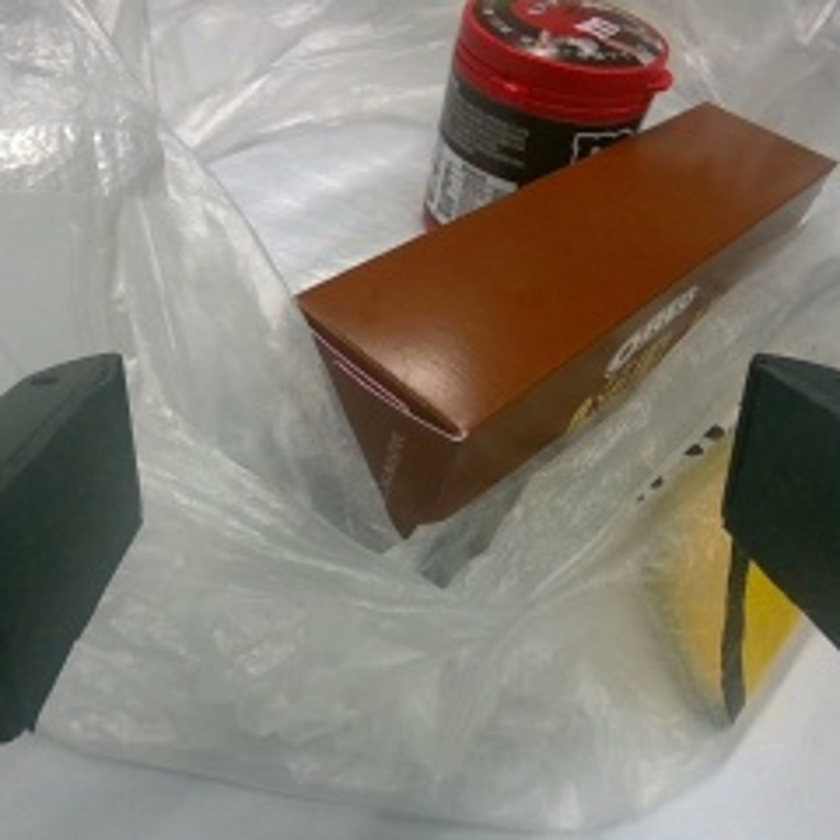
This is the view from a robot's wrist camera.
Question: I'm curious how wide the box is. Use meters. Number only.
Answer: 0.06

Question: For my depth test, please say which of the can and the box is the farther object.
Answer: can

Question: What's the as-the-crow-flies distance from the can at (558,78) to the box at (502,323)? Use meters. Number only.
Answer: 0.10

